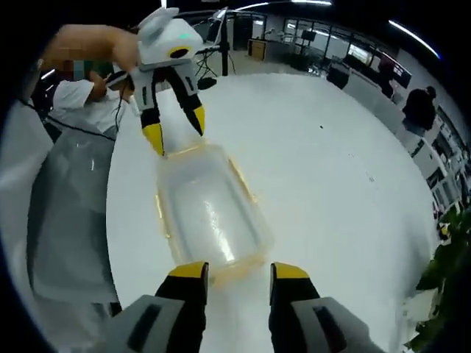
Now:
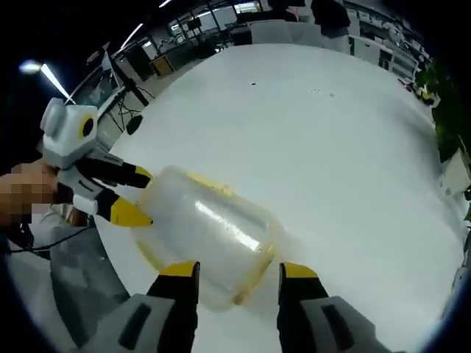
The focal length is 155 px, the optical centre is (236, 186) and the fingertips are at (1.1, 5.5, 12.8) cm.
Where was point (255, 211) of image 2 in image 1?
[261, 227]
